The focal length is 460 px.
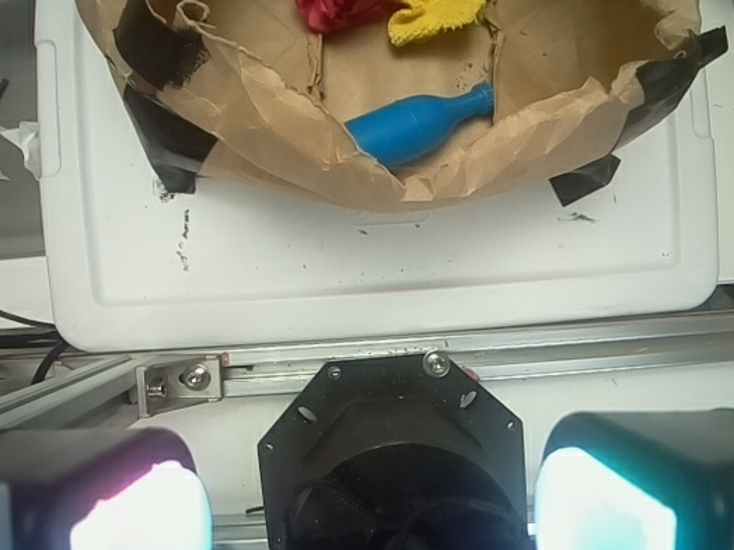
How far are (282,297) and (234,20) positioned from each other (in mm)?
171

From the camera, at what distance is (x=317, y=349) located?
0.278 m

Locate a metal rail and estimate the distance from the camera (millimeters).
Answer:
[514, 357], 280 millimeters

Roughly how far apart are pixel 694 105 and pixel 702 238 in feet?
0.281

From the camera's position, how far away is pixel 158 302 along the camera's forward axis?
279 mm

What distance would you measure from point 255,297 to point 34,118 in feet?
0.633

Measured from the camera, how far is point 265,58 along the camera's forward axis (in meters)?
0.277

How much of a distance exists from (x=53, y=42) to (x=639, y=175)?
0.381 meters

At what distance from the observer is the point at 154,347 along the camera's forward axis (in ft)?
0.917

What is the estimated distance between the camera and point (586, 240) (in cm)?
28.3

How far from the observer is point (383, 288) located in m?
0.281

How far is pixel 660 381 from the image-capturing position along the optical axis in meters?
0.282

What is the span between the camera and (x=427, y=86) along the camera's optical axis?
28.2 centimetres

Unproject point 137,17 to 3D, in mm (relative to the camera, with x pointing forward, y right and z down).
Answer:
(153, -78, -89)

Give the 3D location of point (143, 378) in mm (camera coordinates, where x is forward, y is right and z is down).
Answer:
(255, -128, 59)

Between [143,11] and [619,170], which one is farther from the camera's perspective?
[619,170]
